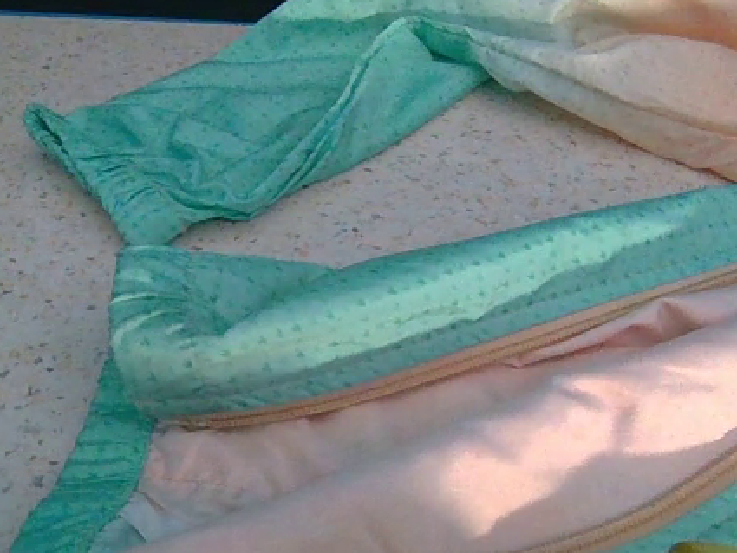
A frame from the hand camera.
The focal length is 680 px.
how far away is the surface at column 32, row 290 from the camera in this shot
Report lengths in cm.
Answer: 23.0 cm
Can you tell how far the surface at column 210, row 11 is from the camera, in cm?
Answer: 43.4 cm
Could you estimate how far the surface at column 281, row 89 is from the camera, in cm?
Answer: 33.8 cm
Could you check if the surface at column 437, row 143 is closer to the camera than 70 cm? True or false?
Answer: True
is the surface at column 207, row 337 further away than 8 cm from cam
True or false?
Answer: True
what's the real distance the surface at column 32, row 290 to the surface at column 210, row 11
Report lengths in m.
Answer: 0.268 m
